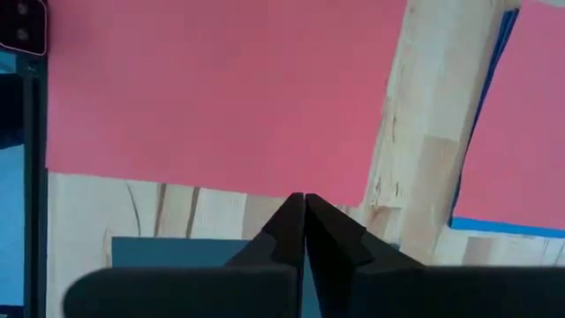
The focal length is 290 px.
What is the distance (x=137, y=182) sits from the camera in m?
0.27

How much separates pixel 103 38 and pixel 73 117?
7.5cm

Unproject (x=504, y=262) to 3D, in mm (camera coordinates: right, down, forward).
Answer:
(276, 127, 350)

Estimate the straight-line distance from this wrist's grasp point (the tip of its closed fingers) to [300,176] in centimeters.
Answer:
18.4

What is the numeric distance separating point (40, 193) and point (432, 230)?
406 mm

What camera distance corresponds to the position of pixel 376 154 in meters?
0.30

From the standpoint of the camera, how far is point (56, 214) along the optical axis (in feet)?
0.88

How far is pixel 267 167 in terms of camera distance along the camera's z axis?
287 mm

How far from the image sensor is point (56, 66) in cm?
24.4

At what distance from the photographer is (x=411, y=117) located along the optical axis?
11.67 inches

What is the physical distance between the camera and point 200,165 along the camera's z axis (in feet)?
0.91

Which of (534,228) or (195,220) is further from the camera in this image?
(534,228)

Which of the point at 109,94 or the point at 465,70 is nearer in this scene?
the point at 109,94

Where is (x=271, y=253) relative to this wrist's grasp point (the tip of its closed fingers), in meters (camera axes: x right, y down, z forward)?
(-0.013, 0.002, -0.047)

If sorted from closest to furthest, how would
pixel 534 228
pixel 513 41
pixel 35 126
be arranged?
1. pixel 35 126
2. pixel 513 41
3. pixel 534 228

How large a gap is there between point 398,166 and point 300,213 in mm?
253

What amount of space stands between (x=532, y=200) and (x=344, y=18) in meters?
0.30

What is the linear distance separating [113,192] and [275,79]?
18.8 cm

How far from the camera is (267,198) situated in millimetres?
293

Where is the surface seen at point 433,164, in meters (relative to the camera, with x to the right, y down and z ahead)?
(0.166, 0.005, 0.310)

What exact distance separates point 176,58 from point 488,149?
33.9 centimetres

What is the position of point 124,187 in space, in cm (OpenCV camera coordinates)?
(-15.0, 2.6, 27.2)

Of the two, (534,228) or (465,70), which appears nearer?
(465,70)

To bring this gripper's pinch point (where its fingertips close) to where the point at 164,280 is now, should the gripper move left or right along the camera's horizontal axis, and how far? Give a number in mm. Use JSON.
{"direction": "left", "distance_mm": 25}

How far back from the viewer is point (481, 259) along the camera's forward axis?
344mm

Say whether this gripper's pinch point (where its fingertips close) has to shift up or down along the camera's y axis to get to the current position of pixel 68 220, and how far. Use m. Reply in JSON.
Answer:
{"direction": "down", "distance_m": 0.039}

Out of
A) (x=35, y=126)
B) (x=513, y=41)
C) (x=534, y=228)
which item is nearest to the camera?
(x=35, y=126)
